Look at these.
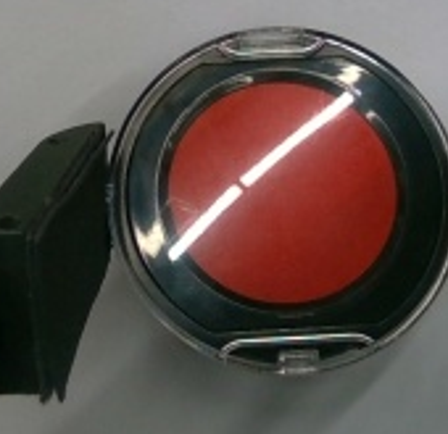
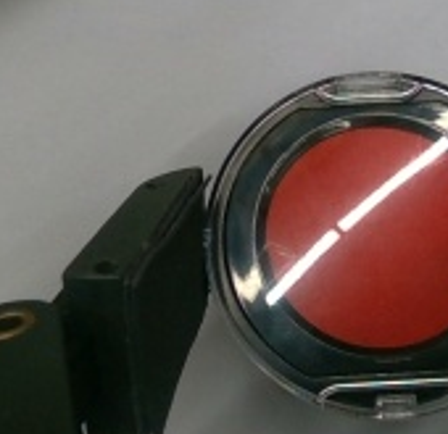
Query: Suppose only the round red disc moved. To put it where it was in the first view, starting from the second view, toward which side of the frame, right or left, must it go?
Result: Left.
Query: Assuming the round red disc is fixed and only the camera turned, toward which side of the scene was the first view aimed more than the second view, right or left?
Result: Right.
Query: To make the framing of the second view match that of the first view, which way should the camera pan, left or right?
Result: Right.
